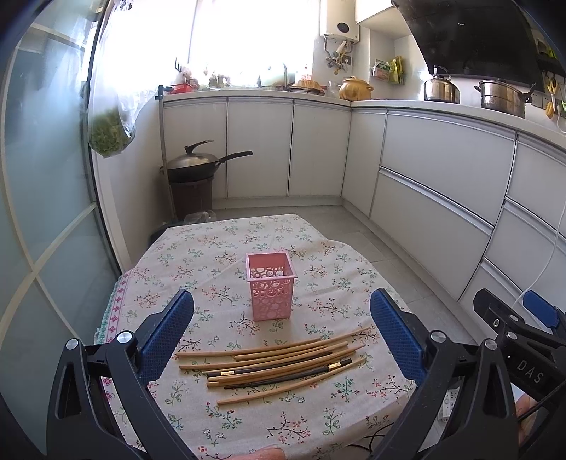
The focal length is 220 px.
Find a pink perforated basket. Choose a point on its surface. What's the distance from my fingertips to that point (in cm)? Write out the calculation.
Where the fingertips would meet: at (282, 287), depth ~ 13.1 cm
Pink perforated basket: at (268, 299), depth ~ 34.3 cm
Ahead = object depth - fingertip depth = 34.3 - 13.1 = 21.2 cm
Right of the fingertips ~ -2.3 cm
Down from the fingertips ~ 7.7 cm
Straight-line distance = sqrt(ahead**2 + right**2 + down**2) = sqrt(21.2**2 + (-2.3)**2 + 7.7**2) = 22.7 cm
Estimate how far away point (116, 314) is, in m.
0.32
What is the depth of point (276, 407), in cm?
22.4
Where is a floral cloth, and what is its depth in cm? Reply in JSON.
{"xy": [173, 261], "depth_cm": 49.2}
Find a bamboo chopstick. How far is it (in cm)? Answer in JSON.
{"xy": [360, 360], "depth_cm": 28.9}
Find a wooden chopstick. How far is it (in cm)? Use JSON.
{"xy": [307, 364], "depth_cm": 28.3}
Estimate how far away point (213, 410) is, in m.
0.21
